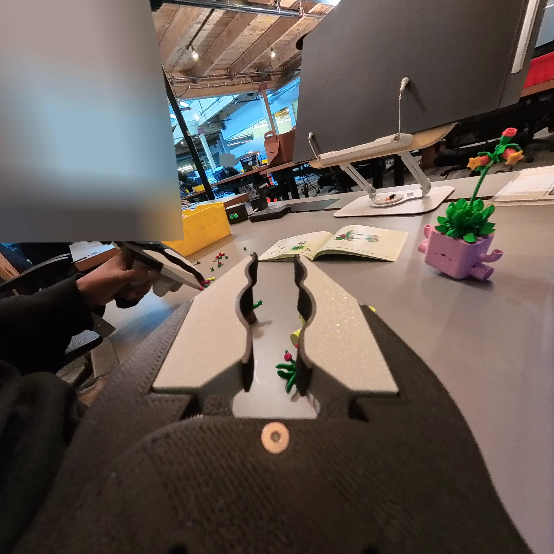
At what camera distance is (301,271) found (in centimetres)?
12.3

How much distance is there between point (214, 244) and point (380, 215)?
0.460 meters

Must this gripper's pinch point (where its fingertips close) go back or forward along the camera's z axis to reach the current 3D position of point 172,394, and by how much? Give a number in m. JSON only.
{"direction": "back", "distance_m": 0.090}

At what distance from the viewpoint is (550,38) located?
1810 mm

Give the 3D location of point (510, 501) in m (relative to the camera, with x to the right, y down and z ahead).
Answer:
(0.111, 0.107, 0.111)

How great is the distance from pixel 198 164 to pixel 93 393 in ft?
5.970

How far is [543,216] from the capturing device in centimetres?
31.2

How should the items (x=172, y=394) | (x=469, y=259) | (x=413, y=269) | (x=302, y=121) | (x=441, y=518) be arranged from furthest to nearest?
(x=302, y=121), (x=413, y=269), (x=469, y=259), (x=172, y=394), (x=441, y=518)

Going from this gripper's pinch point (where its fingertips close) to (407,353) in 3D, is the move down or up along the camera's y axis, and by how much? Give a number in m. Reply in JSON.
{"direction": "down", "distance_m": 0.038}

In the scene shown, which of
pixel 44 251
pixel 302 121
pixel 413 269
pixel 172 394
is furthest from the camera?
pixel 44 251

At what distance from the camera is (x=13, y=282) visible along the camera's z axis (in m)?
0.844

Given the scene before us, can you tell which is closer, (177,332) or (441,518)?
(441,518)

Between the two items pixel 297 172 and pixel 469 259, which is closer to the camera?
pixel 469 259

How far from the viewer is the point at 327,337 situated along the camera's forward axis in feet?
0.257

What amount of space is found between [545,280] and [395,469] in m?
0.288

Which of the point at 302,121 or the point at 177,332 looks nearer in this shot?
the point at 177,332

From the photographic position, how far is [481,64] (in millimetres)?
292

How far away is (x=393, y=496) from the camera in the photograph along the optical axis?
4.2cm

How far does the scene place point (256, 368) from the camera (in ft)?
0.754

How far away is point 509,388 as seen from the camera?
5.94 inches

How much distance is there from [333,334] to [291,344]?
6.77 inches

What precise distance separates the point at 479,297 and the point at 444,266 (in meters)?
0.047

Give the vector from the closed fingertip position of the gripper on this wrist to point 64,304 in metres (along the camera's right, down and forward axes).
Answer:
(-0.296, 0.053, 0.171)

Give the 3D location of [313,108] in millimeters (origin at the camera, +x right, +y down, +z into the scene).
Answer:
(88, -404, 559)

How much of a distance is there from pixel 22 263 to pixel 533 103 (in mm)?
3503

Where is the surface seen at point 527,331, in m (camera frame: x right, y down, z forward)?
(0.195, 0.042, 0.181)

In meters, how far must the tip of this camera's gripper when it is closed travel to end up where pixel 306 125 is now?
0.575
